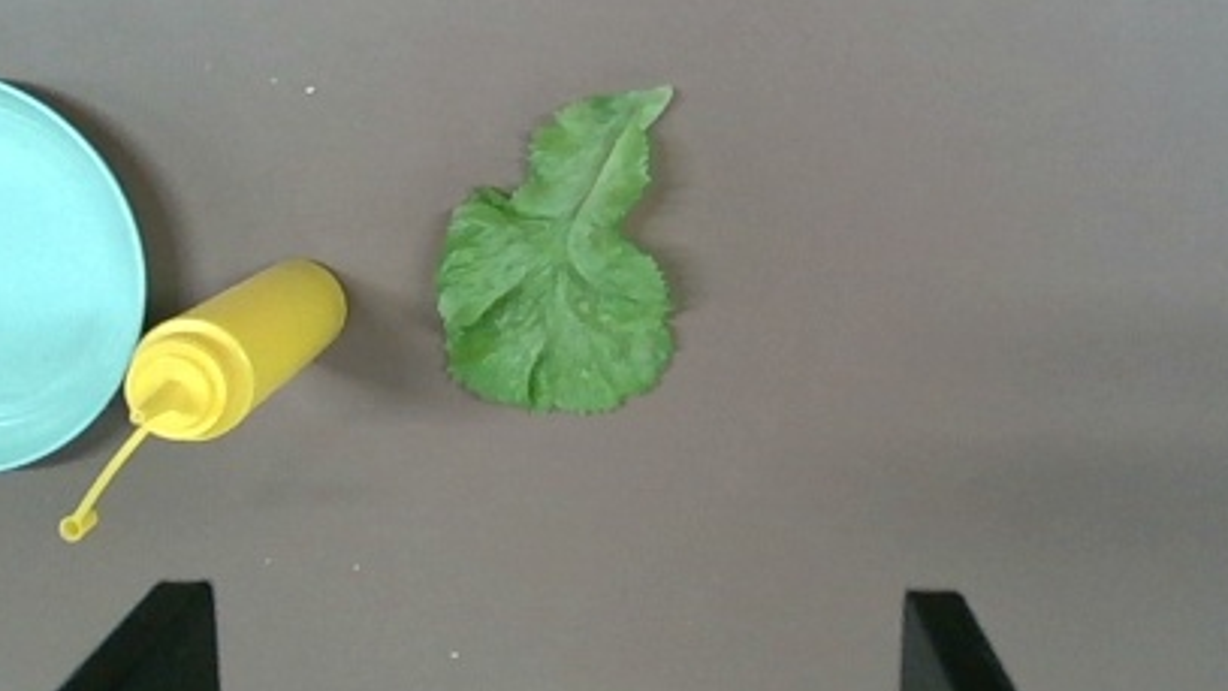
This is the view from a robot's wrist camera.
1. If the yellow squeeze bottle at column 233, row 345 and the green lettuce leaf swapped places, on which side of the green lettuce leaf would the yellow squeeze bottle at column 233, row 345 then be in the image, right or left?
right
2. With sorted(objs, key=lambda o: o.x), would the yellow squeeze bottle at column 233, row 345 appear before or after a detection at the image's centre column?
before
